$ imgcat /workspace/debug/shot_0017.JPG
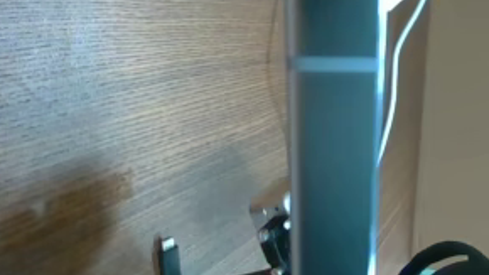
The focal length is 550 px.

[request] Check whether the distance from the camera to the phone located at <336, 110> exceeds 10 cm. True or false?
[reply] False
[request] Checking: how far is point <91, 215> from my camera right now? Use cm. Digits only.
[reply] 27.9
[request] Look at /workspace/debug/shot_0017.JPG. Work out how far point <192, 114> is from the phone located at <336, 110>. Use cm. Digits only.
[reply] 29.3
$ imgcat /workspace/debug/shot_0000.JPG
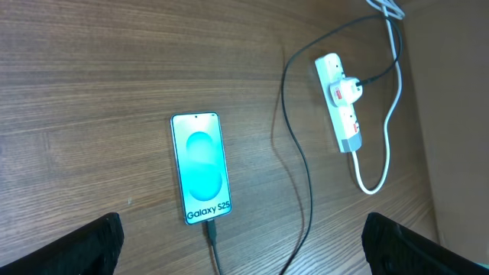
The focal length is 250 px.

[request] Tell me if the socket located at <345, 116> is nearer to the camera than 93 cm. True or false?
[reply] True
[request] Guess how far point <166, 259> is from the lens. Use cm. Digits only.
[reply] 30.5
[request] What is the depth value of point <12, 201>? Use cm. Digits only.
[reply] 23.3
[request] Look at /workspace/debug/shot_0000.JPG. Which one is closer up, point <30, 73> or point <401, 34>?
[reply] point <30, 73>
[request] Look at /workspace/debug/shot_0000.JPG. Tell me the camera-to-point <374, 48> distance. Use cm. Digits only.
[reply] 65.0
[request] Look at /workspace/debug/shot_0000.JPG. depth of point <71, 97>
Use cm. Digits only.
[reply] 26.6
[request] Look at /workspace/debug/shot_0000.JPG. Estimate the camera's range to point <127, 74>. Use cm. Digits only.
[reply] 30.2
